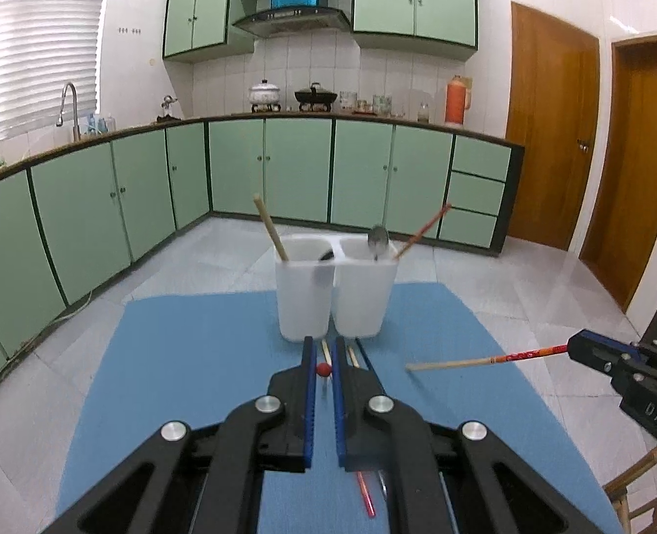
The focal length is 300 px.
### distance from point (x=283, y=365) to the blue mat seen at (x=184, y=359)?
0.13 metres

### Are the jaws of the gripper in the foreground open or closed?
Nearly closed

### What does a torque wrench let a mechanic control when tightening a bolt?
It lets the mechanic control how much turning force is applied to the bolt.

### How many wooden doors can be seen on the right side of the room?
There are two wooden doors.

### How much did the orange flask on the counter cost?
The photo can't tell us what the flask cost.

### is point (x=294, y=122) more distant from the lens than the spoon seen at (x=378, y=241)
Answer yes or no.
yes

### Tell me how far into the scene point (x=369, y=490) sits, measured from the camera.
0.22 metres

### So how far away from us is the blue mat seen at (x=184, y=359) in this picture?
0.35 metres

